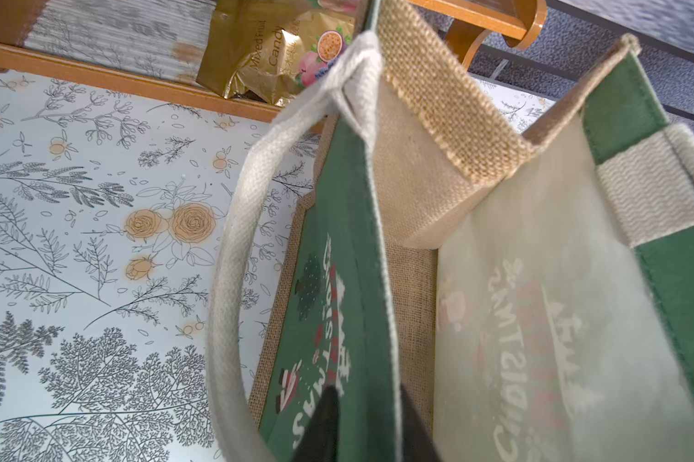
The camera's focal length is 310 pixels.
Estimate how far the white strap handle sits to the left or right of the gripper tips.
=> left 0.2 cm
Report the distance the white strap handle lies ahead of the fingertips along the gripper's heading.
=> about 3.3 cm
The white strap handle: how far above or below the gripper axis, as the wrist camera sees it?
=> up 8.3 cm
